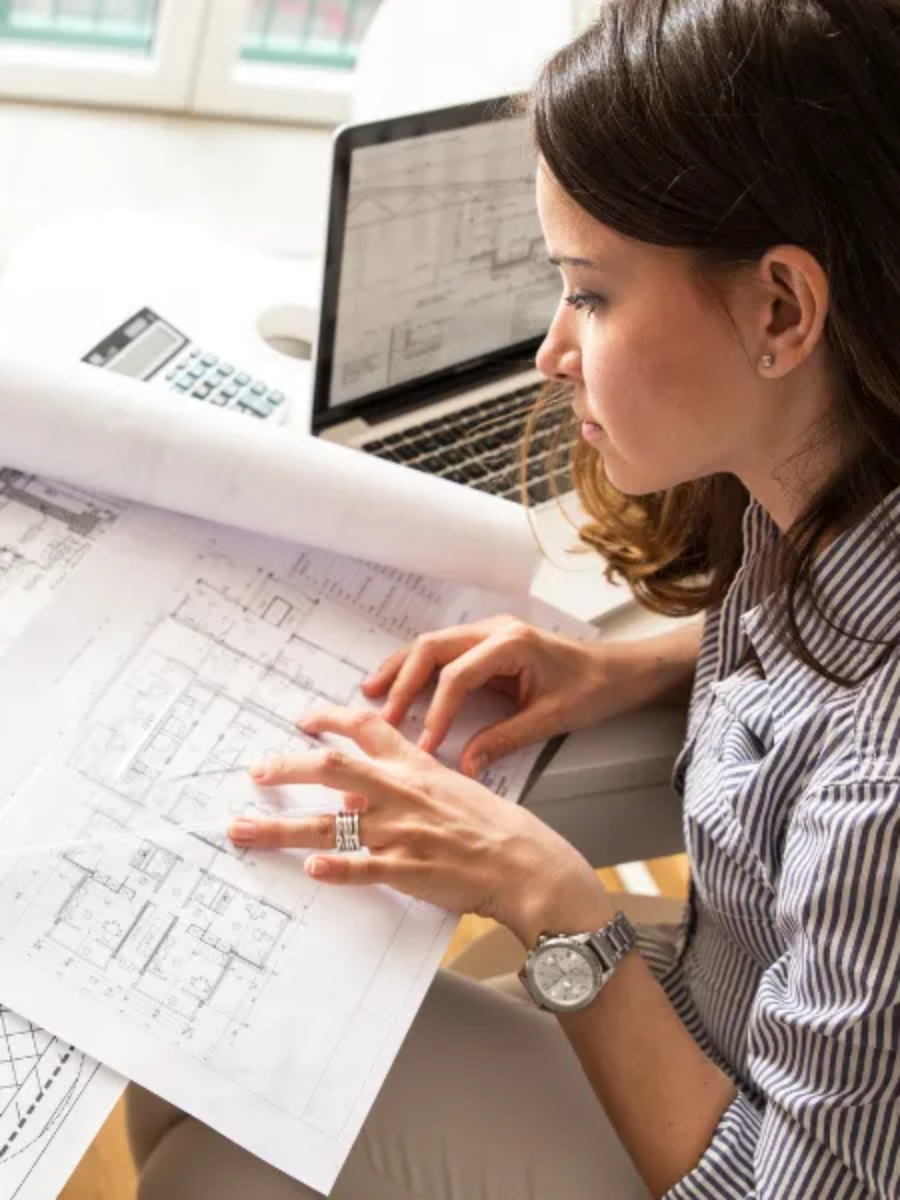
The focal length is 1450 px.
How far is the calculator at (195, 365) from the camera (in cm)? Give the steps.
Edges: (87, 351), (286, 415)
True span ≈ 15.9 cm
Span in pixels = √((286 - 87)² + (415 - 351)²) = 209 px
Distance from the camera = focal length · true span / span in pixels = 1450 · 15.9 / 209 = 110.3 cm
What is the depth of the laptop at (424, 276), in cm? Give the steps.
Edges: (497, 97), (530, 506)
True span ≈ 31.4 cm
Span in pixels = √((530 - 497)² + (506 - 97)²) = 410 px
Distance from the camera = focal length · true span / span in pixels = 1450 · 31.4 / 410 = 111.0 cm
